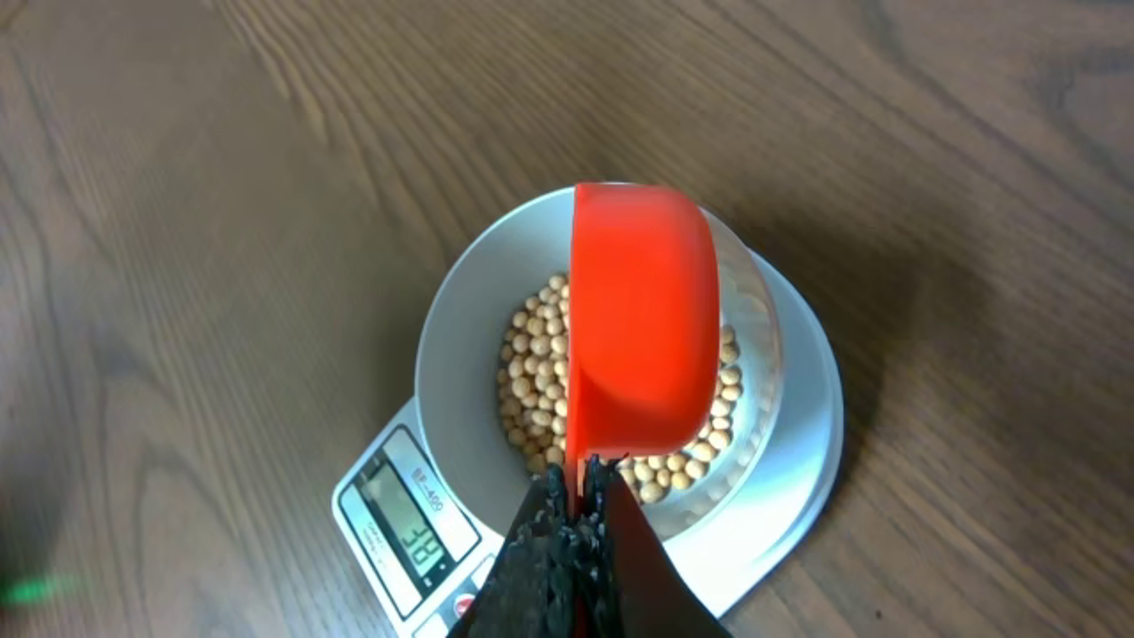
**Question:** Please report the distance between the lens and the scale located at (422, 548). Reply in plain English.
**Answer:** It's 25.3 centimeters away.

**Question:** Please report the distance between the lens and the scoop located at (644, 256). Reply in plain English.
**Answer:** It's 9.9 centimeters away.

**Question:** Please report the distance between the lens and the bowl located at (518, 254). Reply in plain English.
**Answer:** It's 21.3 centimeters away.

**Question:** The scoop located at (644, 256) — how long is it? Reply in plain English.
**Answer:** Around 5.0 centimeters, longest side.

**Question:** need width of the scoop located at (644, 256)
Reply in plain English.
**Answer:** It's about 2.6 centimeters across.

